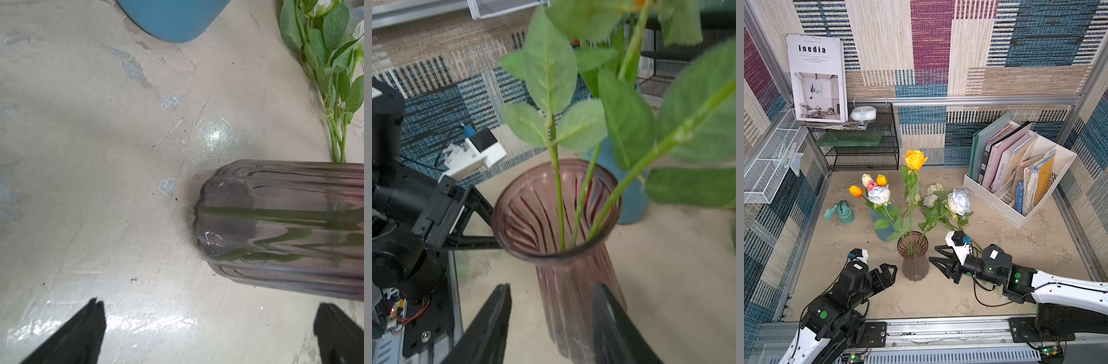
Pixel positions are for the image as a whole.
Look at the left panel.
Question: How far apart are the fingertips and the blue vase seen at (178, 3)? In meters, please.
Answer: Around 0.179 m

